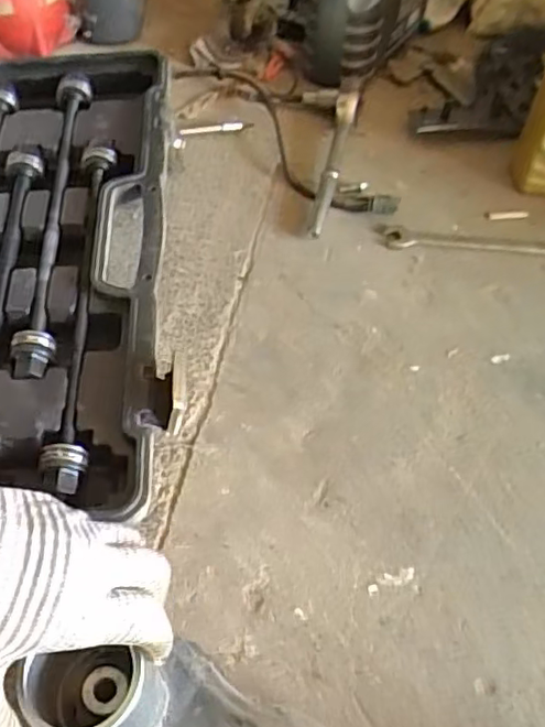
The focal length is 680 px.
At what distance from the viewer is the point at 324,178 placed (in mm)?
663

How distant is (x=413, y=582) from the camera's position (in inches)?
17.57

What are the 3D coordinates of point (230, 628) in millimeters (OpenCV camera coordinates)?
(-27, 168, 422)

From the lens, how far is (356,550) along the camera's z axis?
45.9 cm

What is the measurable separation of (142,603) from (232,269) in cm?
35.7

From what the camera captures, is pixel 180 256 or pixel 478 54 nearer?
pixel 180 256

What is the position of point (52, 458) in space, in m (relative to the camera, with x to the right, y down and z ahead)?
(-0.146, 0.063, 0.441)

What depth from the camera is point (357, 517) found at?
1.553 ft

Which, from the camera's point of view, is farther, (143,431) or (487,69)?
(487,69)

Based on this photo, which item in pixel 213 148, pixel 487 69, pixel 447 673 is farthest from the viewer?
pixel 487 69

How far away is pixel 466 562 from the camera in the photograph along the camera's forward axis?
45.7cm

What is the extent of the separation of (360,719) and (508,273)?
1.298ft

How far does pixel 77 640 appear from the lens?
285 mm

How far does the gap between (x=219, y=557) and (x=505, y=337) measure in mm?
297

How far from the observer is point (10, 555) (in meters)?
0.28

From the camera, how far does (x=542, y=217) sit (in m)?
0.66

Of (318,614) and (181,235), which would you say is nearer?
(318,614)

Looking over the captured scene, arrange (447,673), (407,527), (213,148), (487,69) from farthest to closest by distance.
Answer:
(487,69) → (213,148) → (407,527) → (447,673)

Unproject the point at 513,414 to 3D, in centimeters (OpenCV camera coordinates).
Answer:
(18.1, 4.0, 52.8)

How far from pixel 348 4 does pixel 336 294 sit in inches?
11.87

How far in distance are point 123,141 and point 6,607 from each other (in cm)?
47.0

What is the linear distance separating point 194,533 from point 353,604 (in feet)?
0.38

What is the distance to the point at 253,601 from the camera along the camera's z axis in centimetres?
43.3
